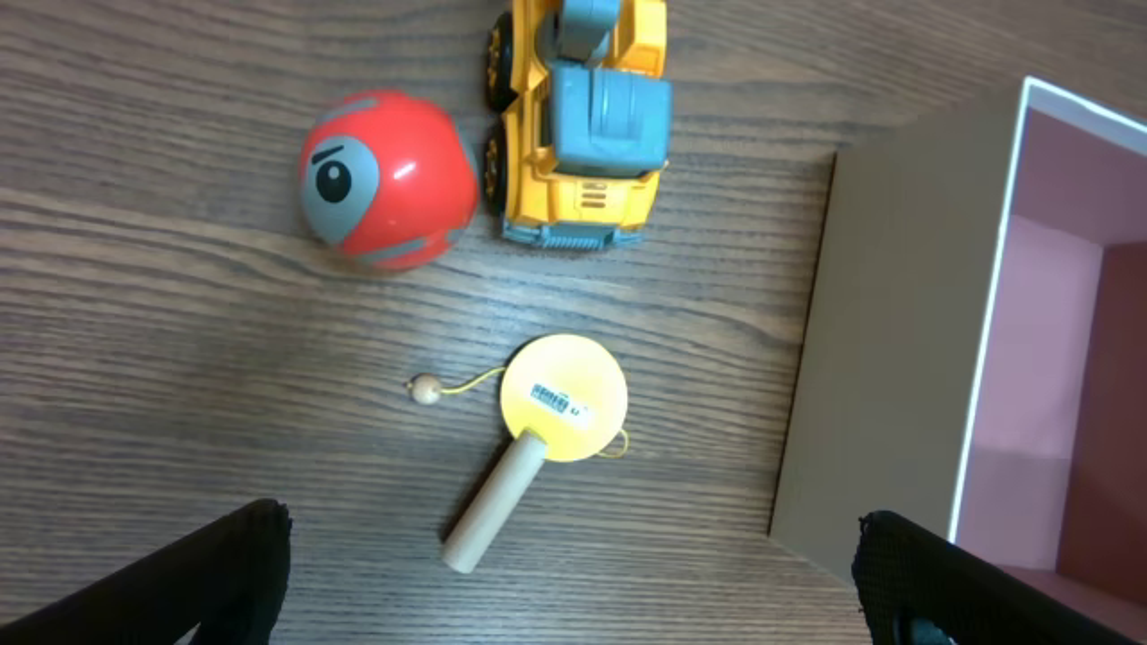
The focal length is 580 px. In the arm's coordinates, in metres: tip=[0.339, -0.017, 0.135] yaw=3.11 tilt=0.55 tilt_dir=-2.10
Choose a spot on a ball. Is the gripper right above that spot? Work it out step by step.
Ball: at (388, 171)
Going straight down, the gripper lands at: (473, 414)
Error right in the picture ≈ -0.033 m
Error up in the picture ≈ 0.081 m
Picture right, in the arm's axes = (cos(yaw), sin(yaw)) = (cos(3.11), sin(3.11)) = (-1.000, 0.032)
Picture up, in the arm's axes = (-sin(yaw), cos(yaw)) = (-0.032, -1.000)
Move = error right × picture right + error up × picture up = -0.033 × (-1.000, 0.032) + 0.081 × (-0.032, -1.000) = (0.030, -0.082) m
New position = tip + move = (0.339, -0.017) + (0.030, -0.082) = (0.369, -0.099) m
Length of the move = √(0.030² + (-0.082)²) = 0.087 m
Lined up (within 0.02 m)? 0.087 ≥ 0.02, so no
